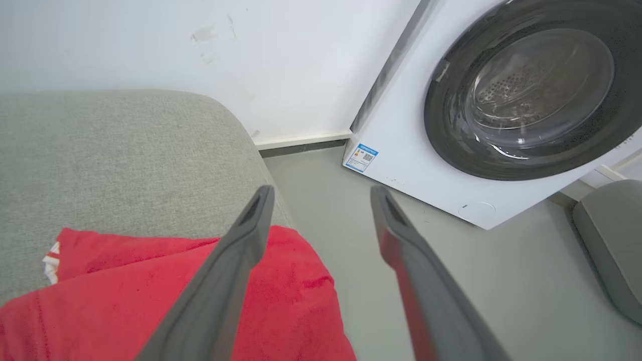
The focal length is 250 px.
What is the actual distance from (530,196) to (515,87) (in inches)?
13.56

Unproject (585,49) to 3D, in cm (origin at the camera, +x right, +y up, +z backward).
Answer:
(51.9, 25.1, -44.5)

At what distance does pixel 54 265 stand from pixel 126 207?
0.064 m

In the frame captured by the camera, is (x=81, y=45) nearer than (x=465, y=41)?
Yes

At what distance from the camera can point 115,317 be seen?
14.4 cm

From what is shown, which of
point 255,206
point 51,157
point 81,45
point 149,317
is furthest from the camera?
point 81,45

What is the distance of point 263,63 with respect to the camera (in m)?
0.526

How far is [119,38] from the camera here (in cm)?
37.9

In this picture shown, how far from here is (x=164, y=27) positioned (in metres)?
0.397

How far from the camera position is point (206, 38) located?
0.440 metres

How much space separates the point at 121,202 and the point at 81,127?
0.112m

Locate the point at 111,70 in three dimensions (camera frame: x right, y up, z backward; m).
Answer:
(-0.358, 0.183, -0.405)

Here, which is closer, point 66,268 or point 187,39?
point 66,268

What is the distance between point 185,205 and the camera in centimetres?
23.6

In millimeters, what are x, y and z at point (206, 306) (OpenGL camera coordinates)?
(-28, -32, -60)

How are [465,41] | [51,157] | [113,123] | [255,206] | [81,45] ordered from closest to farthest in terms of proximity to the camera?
[255,206]
[51,157]
[113,123]
[81,45]
[465,41]

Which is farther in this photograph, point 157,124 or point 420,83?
point 420,83

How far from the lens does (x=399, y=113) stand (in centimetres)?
61.2

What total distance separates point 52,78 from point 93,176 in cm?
31.5

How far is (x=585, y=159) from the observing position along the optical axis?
1.773ft

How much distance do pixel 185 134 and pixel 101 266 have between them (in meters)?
0.177

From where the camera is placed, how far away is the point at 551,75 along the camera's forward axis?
1.647 feet

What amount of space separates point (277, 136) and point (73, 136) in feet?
1.615
